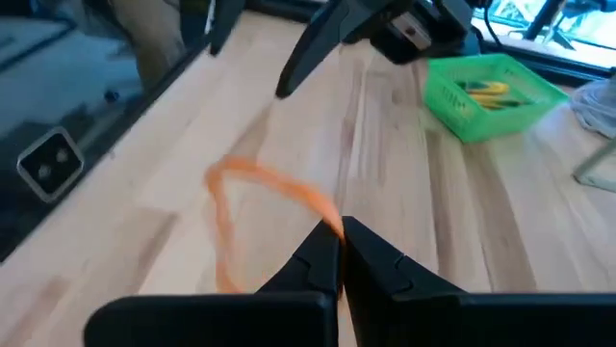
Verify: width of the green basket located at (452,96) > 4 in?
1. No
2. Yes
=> 2
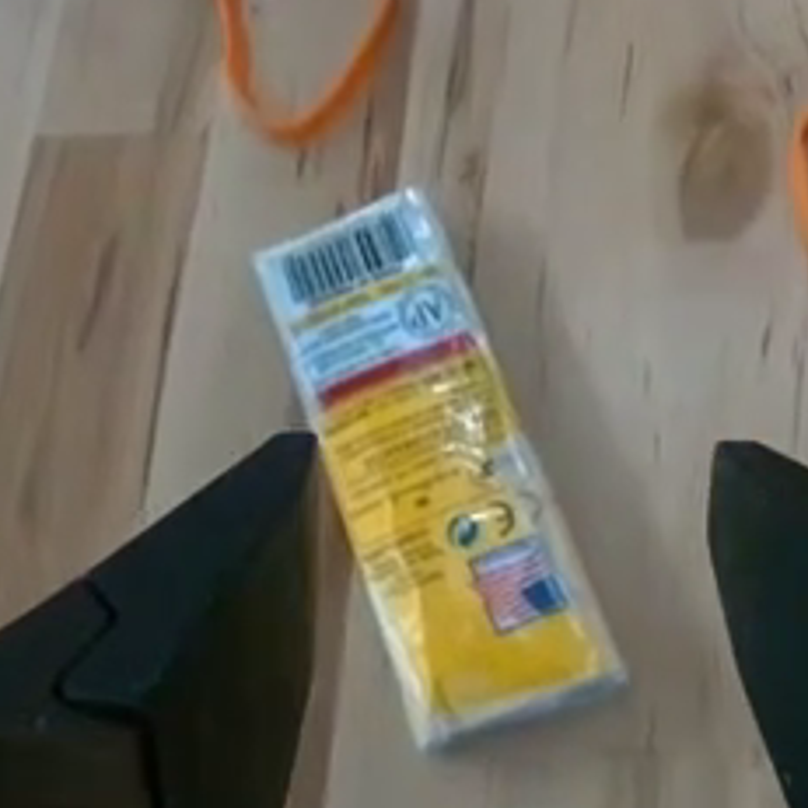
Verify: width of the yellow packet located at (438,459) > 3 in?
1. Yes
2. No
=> 2
